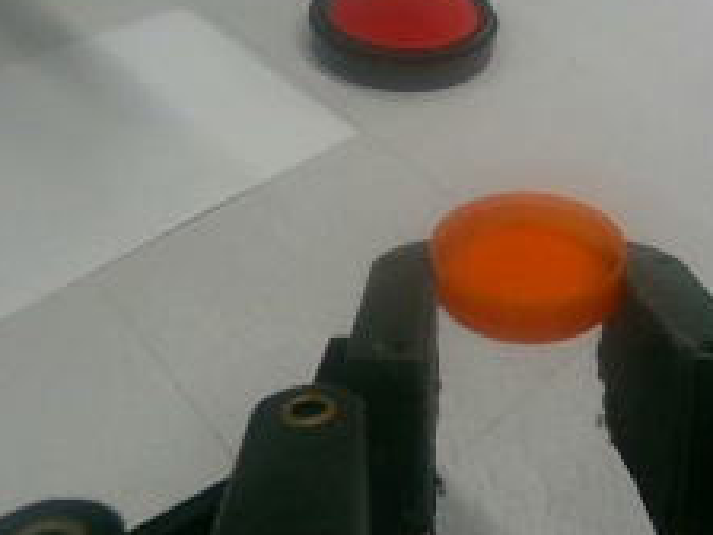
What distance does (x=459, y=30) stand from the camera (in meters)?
0.243

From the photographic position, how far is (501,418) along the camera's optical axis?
15.4cm

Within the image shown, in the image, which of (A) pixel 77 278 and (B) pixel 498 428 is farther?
(A) pixel 77 278

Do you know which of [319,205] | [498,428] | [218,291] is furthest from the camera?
[319,205]

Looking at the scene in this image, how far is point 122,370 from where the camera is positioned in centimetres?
16.8

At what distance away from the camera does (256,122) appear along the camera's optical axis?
0.750 feet

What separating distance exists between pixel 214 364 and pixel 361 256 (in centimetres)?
4.8

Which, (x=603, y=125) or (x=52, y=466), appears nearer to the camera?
(x=52, y=466)

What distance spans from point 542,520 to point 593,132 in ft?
0.445

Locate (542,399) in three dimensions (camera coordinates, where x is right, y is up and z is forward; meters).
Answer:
(0.043, -0.031, 0.157)

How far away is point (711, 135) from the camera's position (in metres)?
0.221

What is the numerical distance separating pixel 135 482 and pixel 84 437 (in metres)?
0.017

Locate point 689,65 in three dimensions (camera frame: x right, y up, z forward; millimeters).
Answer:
(128, 78, 250)

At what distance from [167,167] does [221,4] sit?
3.83 inches

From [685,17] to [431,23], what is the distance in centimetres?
11.7

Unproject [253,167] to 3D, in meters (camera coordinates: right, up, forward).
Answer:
(-0.030, 0.030, 0.214)

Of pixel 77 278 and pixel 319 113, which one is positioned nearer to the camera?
pixel 77 278

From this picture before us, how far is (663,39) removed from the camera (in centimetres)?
26.3

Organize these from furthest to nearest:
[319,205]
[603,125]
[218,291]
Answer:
[603,125]
[319,205]
[218,291]

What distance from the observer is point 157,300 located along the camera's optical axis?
18.1cm

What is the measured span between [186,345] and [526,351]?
0.081 metres

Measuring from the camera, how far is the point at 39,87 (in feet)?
0.797

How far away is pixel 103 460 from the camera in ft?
0.501
